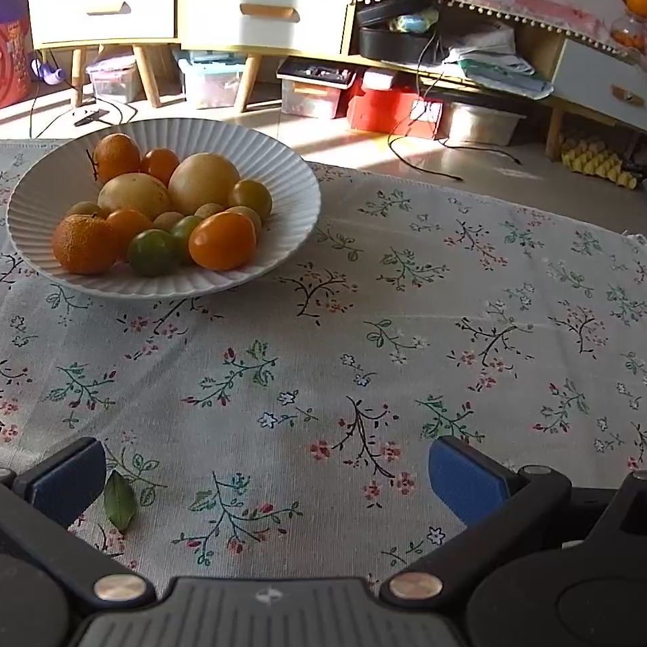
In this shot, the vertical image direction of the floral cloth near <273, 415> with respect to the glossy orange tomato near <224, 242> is down.
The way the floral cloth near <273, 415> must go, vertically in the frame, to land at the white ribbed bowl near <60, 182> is up.
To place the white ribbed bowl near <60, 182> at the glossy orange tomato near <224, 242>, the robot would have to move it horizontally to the right in the image.
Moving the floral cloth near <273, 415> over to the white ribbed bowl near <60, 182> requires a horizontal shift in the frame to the left.
